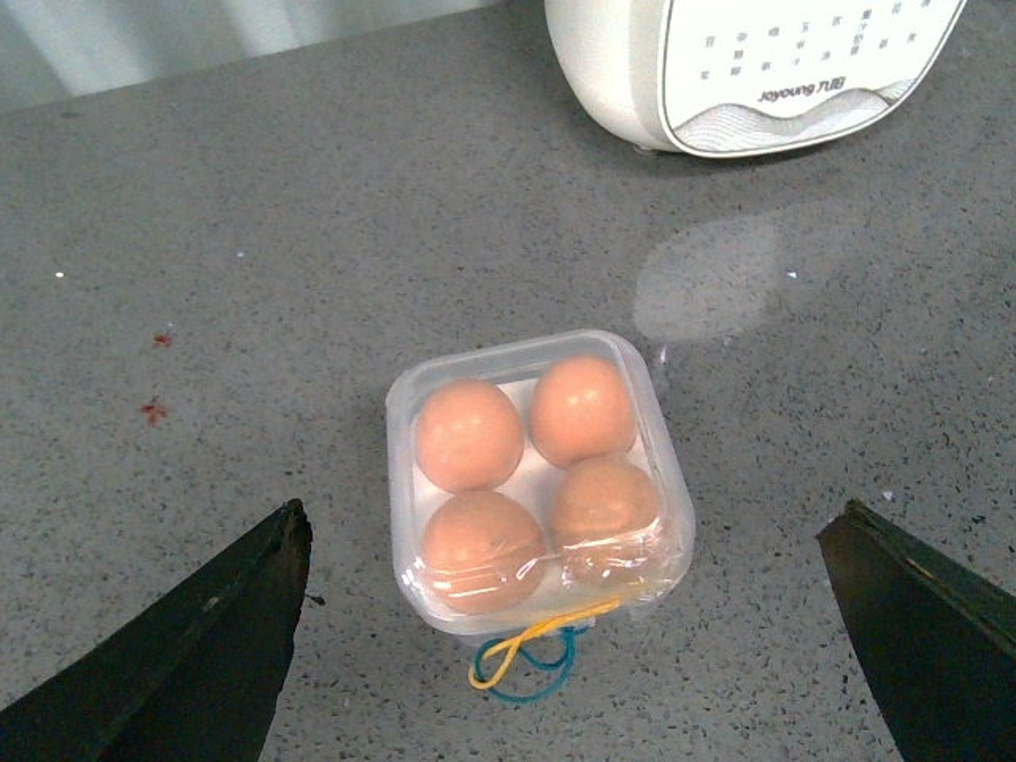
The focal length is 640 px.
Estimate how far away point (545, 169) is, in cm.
39.1
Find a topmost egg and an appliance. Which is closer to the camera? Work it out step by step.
Topmost egg: at (580, 413), depth: about 22.2 cm
Appliance: at (707, 78), depth: about 31.0 cm
Compare the depths: 22.2 < 31.0
Closer to the camera: topmost egg
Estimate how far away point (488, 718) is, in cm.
22.3
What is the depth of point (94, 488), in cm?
29.3
